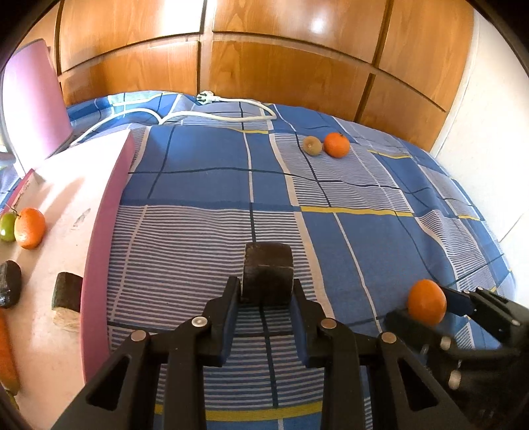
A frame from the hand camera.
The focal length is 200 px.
What's the depth to the bed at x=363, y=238? No need to be exact.
=> 0.17 metres.
Determine the distance from the bed to the dark chunk at x=267, y=272. No need to be exact.
=> 0.11 metres.
Which is at less depth: the kiwi or the dark chunk?
=> The dark chunk.
How wide do my fingers need to spread to hold the dark chunk? No need to be exact.
=> 0.03 metres.
Find the distance between the pink tray and the camera. No need to be exact.
=> 0.12 metres.
